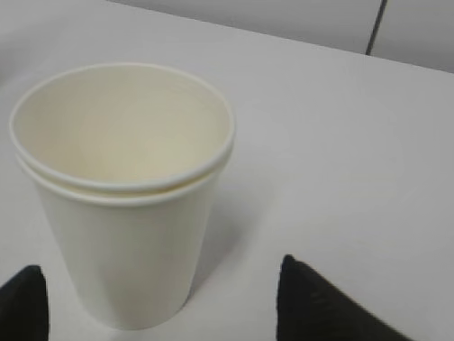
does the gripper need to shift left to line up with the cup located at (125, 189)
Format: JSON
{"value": true}
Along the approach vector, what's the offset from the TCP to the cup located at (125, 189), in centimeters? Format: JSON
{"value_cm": 1.3}
